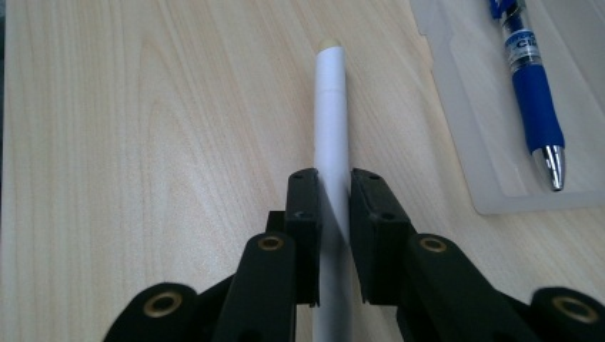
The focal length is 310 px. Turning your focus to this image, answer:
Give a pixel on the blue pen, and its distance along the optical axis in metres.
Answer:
(531, 86), 0.127 metres

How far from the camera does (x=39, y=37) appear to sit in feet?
0.535

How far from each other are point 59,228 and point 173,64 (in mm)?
88

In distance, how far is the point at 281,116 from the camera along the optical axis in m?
0.139

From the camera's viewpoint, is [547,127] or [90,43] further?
[90,43]

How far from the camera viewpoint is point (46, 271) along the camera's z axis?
0.115 metres

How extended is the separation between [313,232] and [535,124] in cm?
10.9

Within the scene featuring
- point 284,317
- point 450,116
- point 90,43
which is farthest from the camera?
point 90,43

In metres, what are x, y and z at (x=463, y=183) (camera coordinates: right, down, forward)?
(0.064, 0.005, 0.123)

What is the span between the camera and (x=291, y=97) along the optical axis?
0.143 meters

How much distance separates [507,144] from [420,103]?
0.040 m

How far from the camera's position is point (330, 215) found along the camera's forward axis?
0.297 feet

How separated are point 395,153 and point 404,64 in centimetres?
4.8

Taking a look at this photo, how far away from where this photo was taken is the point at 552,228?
0.379 feet

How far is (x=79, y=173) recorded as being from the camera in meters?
0.131

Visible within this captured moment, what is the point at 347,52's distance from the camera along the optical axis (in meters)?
0.153

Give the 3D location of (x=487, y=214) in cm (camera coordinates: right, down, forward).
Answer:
(7.1, 1.7, 11.8)

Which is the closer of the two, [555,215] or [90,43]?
[555,215]
